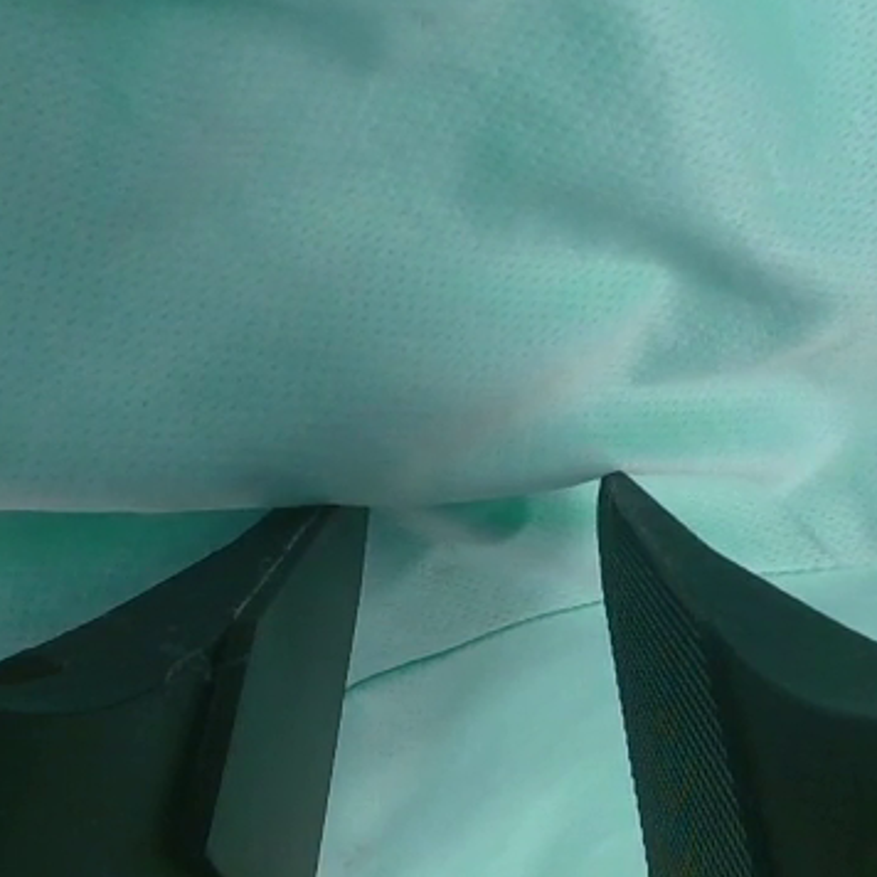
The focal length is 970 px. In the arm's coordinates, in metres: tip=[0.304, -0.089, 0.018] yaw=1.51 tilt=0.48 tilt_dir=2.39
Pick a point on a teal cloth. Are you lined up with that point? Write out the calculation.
Teal cloth: pixel (213, 149)
Where the gripper would land: (471, 490)
Offset right in the image ≈ -0.033 m
Offset up in the image ≈ 0.057 m
Image right, in the arm's axes = (cos(yaw), sin(yaw)) = (cos(1.51), sin(1.51)) = (0.061, 0.998)
Image up, in the arm's axes = (-sin(yaw), cos(yaw)) = (-0.998, 0.061)
Move = offset right × image right + offset up × image up = -0.033 × (0.061, 0.998) + 0.057 × (-0.998, 0.061) = (-0.059, -0.029) m
Goal = tip + move = (0.304, -0.089) + (-0.059, -0.029) = (0.245, -0.118) m
Length of the move = √((-0.059)² + (-0.029)²) = 0.066 m
Lined up (within 0.02 m)? 0.066 ≥ 0.02, so no
